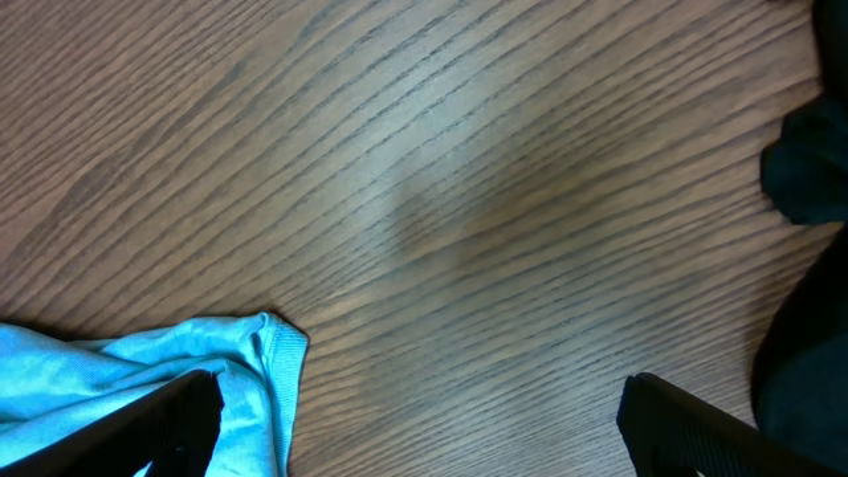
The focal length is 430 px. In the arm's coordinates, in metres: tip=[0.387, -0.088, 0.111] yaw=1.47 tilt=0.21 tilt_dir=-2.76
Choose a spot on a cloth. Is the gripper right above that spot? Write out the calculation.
Cloth: pixel (69, 382)
Going straight down, the gripper lands at: (446, 250)
Offset right in the picture ≈ -0.194 m
Offset up in the picture ≈ -0.071 m
Picture right, in the arm's axes = (cos(yaw), sin(yaw)) = (cos(1.47), sin(1.47)) = (0.101, 0.995)
Picture up, in the arm's axes = (-sin(yaw), cos(yaw)) = (-0.995, 0.101)
Move = offset right * picture right + offset up * picture up = -0.194 * (0.101, 0.995) + (-0.071) * (-0.995, 0.101) = (0.051, -0.200) m
New position = tip + move = (0.387, -0.088) + (0.051, -0.200) = (0.438, -0.288) m
Length of the move = sqrt(0.051^2 + (-0.200)^2) = 0.206 m
Lined up (within 0.02 m)? 0.206 >= 0.02, so no
